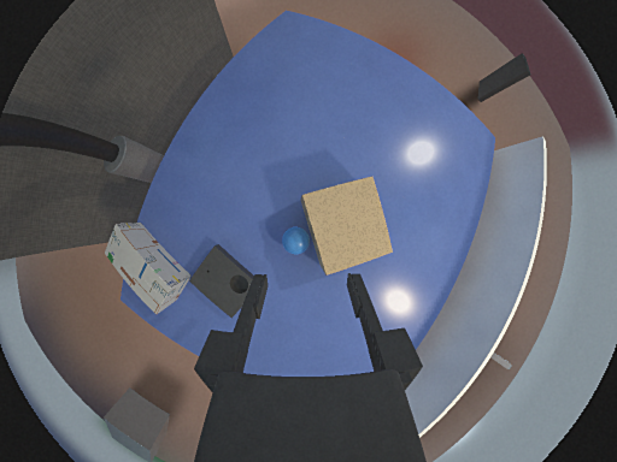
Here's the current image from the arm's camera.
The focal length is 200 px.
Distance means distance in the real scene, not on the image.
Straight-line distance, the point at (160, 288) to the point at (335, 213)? 30cm
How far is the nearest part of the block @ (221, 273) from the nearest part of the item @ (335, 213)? 11cm
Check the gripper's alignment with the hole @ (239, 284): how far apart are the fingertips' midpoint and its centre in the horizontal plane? 12cm
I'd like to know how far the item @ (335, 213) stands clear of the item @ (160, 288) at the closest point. 24cm
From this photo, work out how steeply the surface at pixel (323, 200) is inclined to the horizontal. 0 degrees
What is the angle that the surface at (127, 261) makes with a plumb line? 90 degrees
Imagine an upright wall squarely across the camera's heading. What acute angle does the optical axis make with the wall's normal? 85 degrees
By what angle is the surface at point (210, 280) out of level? 0 degrees
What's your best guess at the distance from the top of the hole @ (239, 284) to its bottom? 2cm
